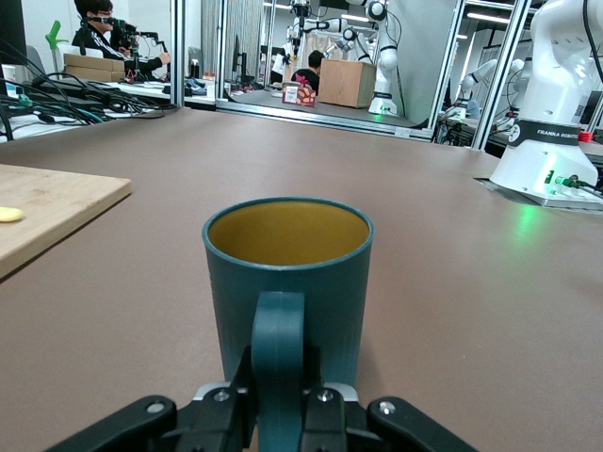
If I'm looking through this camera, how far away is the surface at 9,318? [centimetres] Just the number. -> 23
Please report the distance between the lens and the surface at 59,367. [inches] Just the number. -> 8
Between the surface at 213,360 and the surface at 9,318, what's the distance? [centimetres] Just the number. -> 13
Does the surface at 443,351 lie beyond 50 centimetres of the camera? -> No
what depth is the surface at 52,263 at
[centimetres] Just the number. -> 29
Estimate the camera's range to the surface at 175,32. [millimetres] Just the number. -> 1262
